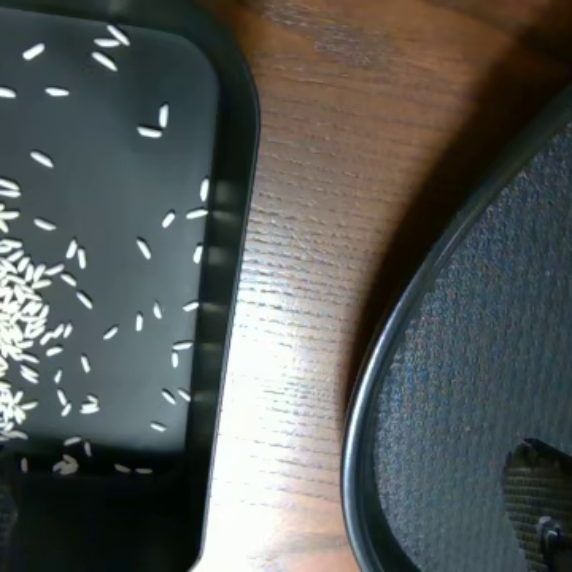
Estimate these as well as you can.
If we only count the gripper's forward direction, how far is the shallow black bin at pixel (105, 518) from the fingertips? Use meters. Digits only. 0.066
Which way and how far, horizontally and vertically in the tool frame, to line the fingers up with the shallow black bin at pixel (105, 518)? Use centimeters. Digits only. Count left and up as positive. (5.9, -9.3)
